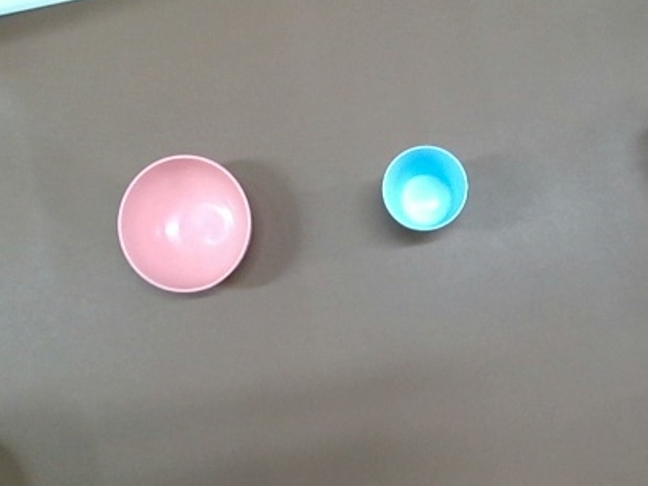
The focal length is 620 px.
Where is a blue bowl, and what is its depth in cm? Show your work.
Location: (424, 188)
Opposite edges: (425, 146), (425, 231)
Apparent size = 231 − 146 = 85 px
Physical size ≈ 8.5 cm
Distance from the camera = focal length × physical size ÷ apparent size = 620 × 8.5 ÷ 85 = 62.0 cm
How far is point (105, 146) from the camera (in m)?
0.661
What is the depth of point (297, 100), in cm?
64.2
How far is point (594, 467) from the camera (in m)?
0.614
